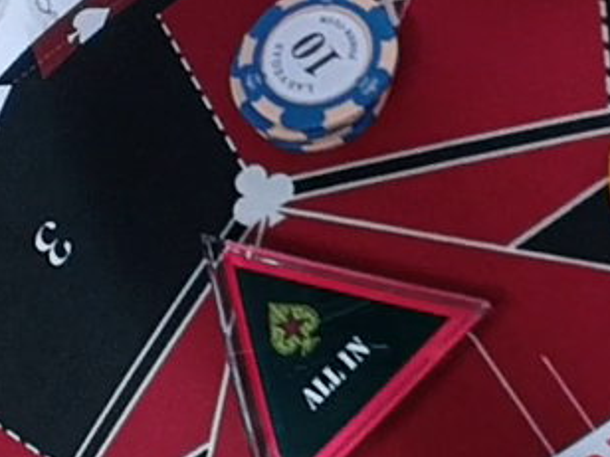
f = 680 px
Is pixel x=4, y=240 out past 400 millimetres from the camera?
No.
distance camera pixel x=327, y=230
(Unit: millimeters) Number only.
165
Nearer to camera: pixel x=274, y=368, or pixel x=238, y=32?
pixel x=274, y=368
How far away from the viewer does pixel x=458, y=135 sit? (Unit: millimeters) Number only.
162
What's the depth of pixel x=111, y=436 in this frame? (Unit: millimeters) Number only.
167
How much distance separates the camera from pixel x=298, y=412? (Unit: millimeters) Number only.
152
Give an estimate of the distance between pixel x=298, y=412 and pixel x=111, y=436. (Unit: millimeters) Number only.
52
